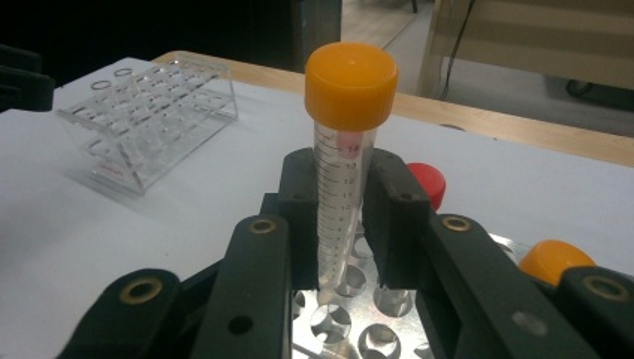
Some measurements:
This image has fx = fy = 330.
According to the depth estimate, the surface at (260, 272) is 59 mm from the camera.
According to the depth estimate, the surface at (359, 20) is 2923 mm from the camera.
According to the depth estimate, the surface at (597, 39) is 1149 mm from the camera.
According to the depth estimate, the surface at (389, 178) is 82 mm from the camera.
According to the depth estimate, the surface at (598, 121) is 1634 mm from the camera.
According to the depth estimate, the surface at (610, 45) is 1144 mm from the camera.
